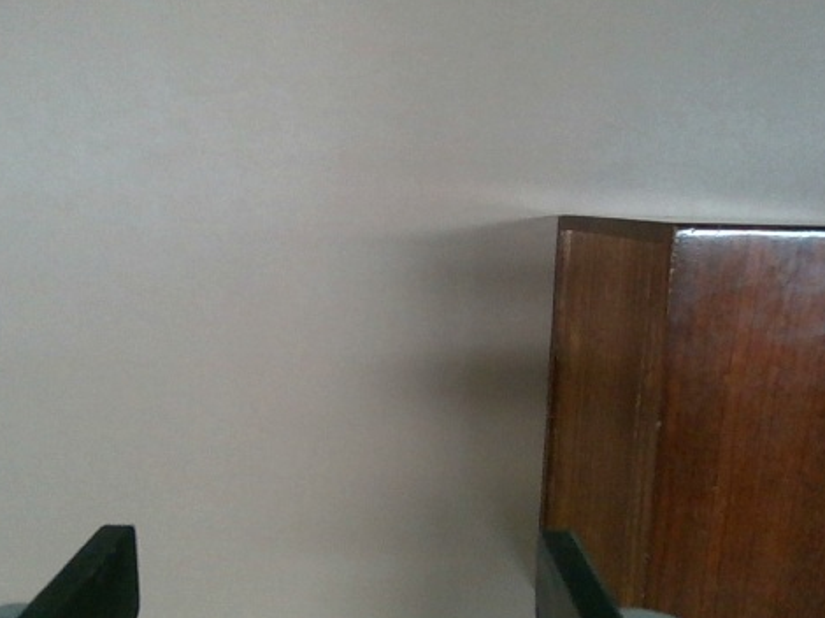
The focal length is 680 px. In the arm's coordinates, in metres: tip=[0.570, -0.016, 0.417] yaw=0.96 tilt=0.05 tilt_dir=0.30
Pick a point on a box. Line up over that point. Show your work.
Box: at (762, 443)
Spot straight below the gripper: (349, 323)
Error right in the picture ≈ 0.237 m
Error up in the picture ≈ -0.046 m
Picture right, in the arm's axes = (cos(yaw), sin(yaw)) = (cos(0.96), sin(0.96)) = (0.574, 0.819)
Picture up, in the arm's axes = (-sin(yaw), cos(yaw)) = (-0.819, 0.574)
Move = error right × picture right + error up × picture up = 0.237 × (0.574, 0.819) + (-0.046) × (-0.819, 0.574) = (0.174, 0.168) m
Goal = tip + move = (0.570, -0.016) + (0.174, 0.168) = (0.744, 0.152) m
Length of the move = √(0.174² + 0.168²) = 0.242 m
Lined up already (within 0.02 m)? 0.242 ≥ 0.02, so no
